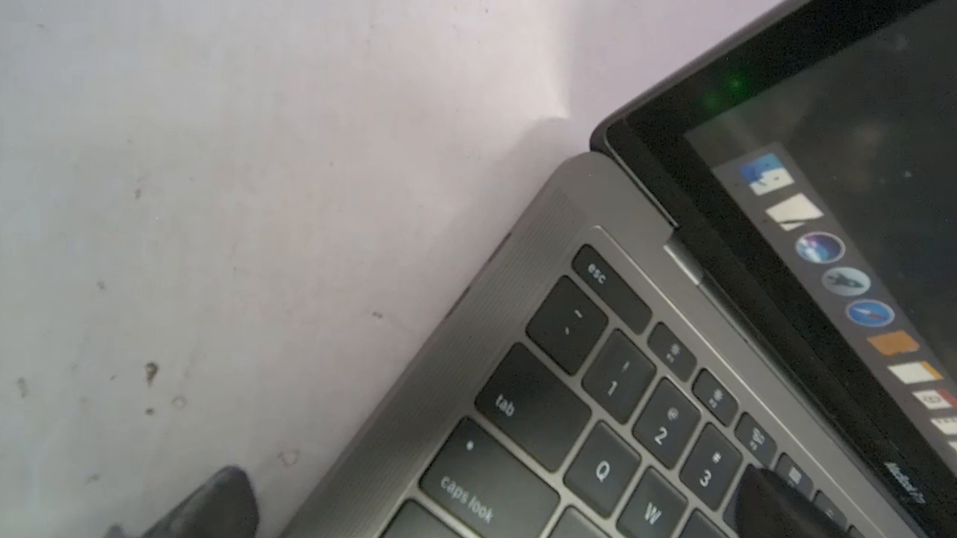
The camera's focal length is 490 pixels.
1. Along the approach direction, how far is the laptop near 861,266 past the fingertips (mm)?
31 mm
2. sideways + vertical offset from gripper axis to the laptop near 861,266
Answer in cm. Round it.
8 cm to the right, then 3 cm up
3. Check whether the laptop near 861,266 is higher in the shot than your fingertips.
yes
